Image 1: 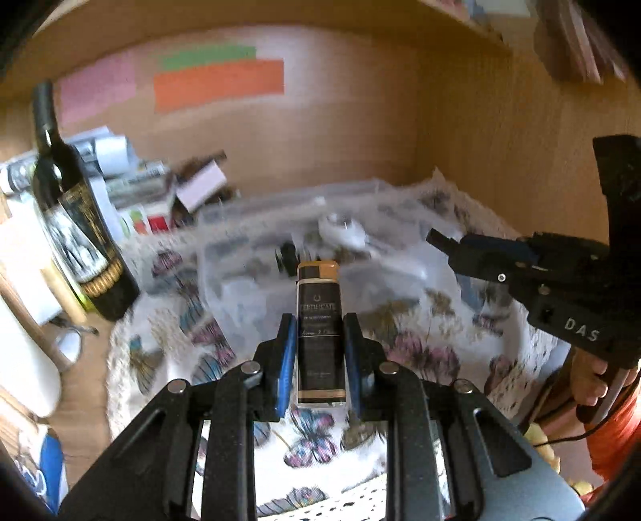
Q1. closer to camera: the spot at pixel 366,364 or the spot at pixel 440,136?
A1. spot at pixel 366,364

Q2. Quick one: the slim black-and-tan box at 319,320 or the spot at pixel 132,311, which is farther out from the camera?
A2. spot at pixel 132,311

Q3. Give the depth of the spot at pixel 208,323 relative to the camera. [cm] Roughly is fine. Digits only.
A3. 22

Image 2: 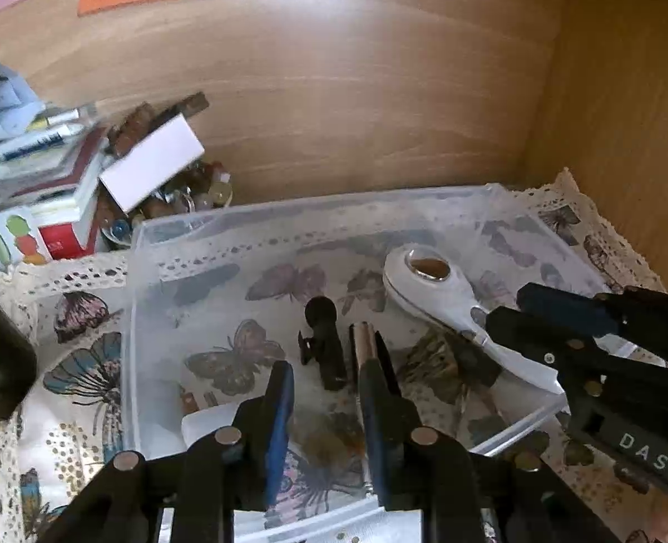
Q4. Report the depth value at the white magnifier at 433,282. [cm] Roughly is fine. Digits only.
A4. 20

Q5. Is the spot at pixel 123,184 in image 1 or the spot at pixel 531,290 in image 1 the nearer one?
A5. spot at pixel 531,290 in image 1

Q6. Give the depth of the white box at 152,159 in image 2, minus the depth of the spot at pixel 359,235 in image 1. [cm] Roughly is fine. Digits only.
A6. -10

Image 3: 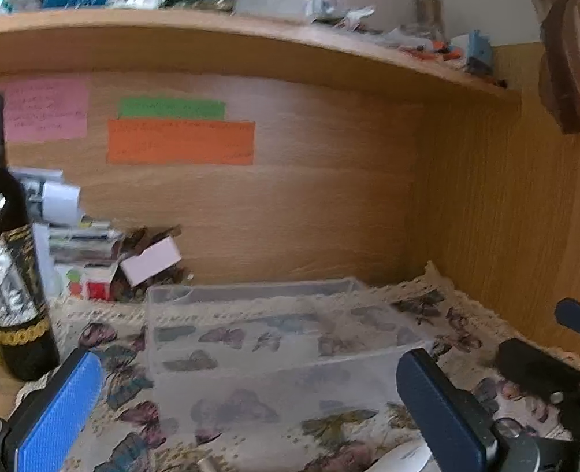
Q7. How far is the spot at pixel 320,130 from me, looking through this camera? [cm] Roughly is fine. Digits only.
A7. 53

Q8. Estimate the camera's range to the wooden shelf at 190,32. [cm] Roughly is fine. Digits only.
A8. 25

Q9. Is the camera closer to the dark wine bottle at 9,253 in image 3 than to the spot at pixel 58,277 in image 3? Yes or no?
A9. yes

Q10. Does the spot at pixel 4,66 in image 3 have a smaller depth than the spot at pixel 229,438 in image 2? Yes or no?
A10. no

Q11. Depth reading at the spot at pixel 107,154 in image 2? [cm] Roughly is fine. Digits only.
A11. 18

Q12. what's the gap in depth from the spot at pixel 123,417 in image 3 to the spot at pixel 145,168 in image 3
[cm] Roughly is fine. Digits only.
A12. 19

